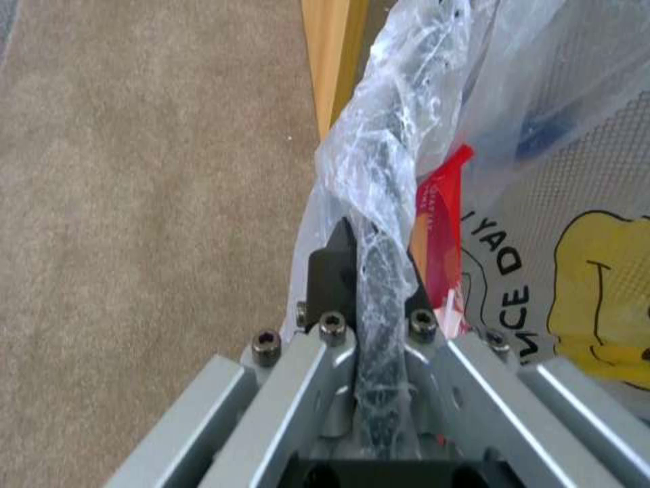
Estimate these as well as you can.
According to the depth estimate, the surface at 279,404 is 74 millimetres from the camera.
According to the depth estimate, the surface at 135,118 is 579 millimetres from the camera.
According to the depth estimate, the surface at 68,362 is 420 millimetres from the camera.
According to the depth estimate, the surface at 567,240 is 215 millimetres from the camera.
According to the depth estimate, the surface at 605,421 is 68 millimetres from the camera.
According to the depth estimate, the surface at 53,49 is 609 millimetres from the camera.
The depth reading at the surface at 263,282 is 510 millimetres.
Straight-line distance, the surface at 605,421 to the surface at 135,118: 673 millimetres.
